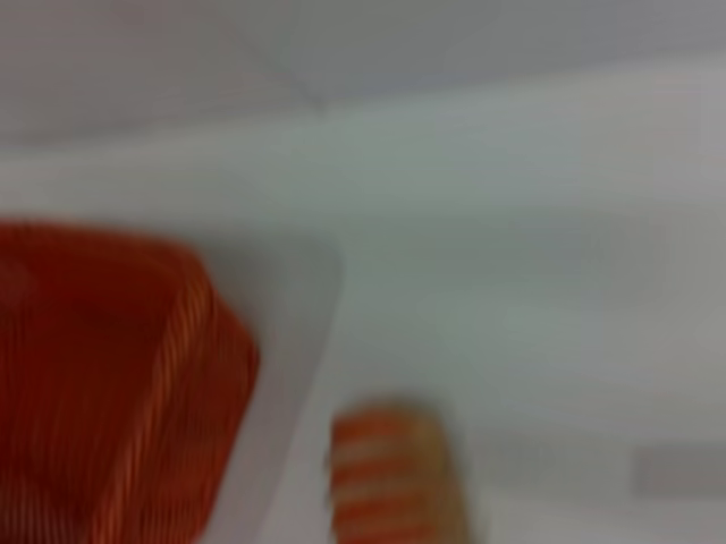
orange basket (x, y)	(101, 384)
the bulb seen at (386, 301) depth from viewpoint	no bulb visible
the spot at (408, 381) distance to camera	34.7 centimetres
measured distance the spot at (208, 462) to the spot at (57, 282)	18.1 centimetres
